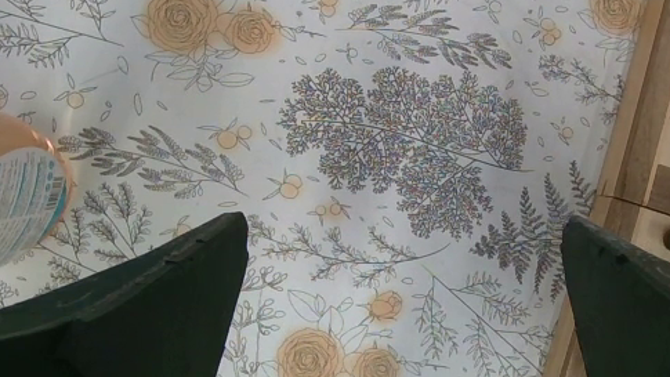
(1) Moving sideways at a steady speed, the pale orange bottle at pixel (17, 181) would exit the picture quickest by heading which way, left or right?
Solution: left
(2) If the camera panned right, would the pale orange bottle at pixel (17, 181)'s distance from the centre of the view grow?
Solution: yes
